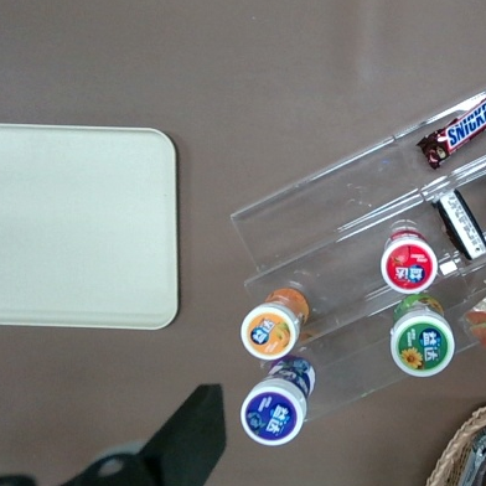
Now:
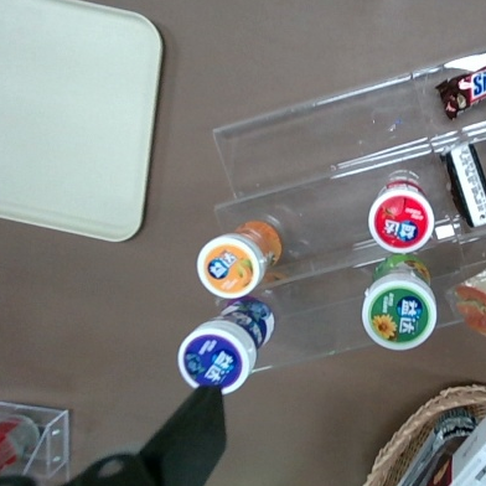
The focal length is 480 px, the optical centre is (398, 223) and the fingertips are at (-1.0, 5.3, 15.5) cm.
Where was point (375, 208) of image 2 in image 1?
[385, 259]
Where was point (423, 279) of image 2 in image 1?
[437, 312]
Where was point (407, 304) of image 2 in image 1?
[427, 335]
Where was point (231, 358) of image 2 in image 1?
[286, 410]
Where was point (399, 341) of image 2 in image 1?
[427, 368]
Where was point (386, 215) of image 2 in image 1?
[395, 263]
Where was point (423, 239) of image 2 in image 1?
[430, 278]
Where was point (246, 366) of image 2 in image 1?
[300, 415]
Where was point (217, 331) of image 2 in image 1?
[271, 388]
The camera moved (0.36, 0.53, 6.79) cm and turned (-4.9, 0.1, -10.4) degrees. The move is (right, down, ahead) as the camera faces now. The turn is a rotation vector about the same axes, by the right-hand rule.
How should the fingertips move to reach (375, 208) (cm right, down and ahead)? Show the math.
Match in image 1: (385, 259)
Lens distortion: small
With the camera's turn undone = (385, 259) rotated by (4.9, -0.1, 10.4) degrees = (382, 215)
Parallax in x = 382 - 375 = 7 px, too small to triangulate
Estimated depth ≈ 40.0 cm
Right of the camera = (x - centre x) · depth / focal length = (375 - 398) · 40.0 / 480 = -1.9 cm
Down from the camera = (y - centre y) · depth / focal length = (208 - 223) · 40.0 / 480 = -1.2 cm
From the fingertips = (right, down, depth) - fingertips = (-1.9, -1.2, 40.0) - (-1.0, 5.3, 15.5) = (-0.9, -6.5, 24.5) cm
If I closed now, would that point be between the fingertips? no
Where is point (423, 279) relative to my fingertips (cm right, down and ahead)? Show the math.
Match in image 1: (437, 312)
Lens distortion: small
With the camera's turn undone = (437, 312) rotated by (4.9, -0.1, 10.4) degrees = (423, 276)
Parallax in y = 276 - 279 = -3 px, too small to triangulate
Estimated depth ≈ 38.1 cm
Right of the camera = (x - centre x) · depth / focal length = (423 - 398) · 38.1 / 480 = 2.0 cm
Down from the camera = (y - centre y) · depth / focal length = (279 - 223) · 38.1 / 480 = 4.4 cm
From the fingertips = (right, down, depth) - fingertips = (2.0, 4.4, 38.1) - (-1.0, 5.3, 15.5) = (3.0, -0.9, 22.6) cm
If I closed now, would that point be between the fingertips? no
